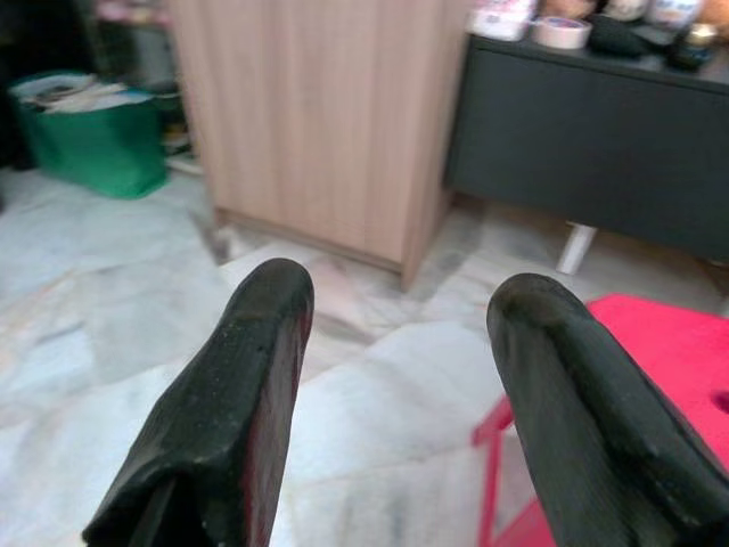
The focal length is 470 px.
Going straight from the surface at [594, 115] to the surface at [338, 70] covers 498 mm.
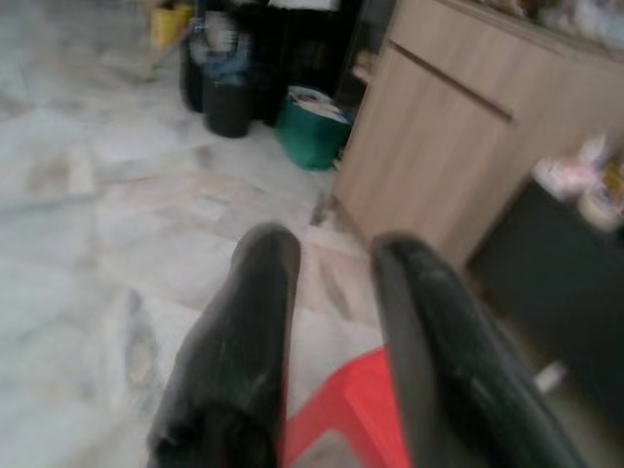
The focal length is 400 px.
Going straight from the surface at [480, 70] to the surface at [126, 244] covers 1112 mm.
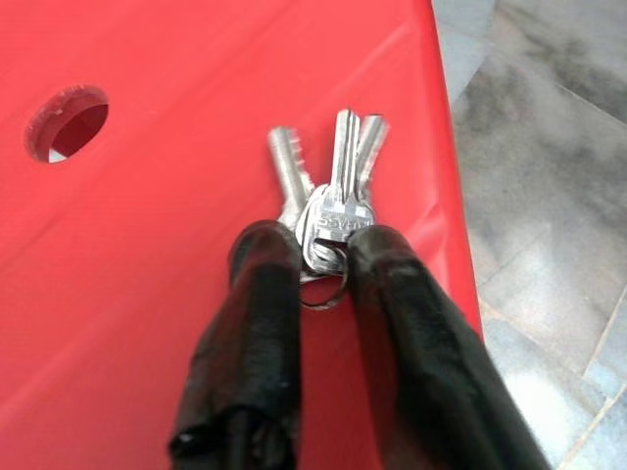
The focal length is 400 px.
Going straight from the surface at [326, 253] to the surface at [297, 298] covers 39 mm.
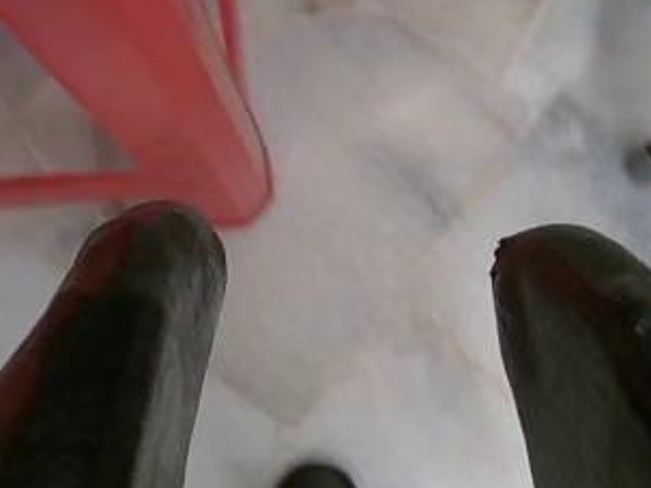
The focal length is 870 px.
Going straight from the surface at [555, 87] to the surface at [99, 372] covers 658 mm.
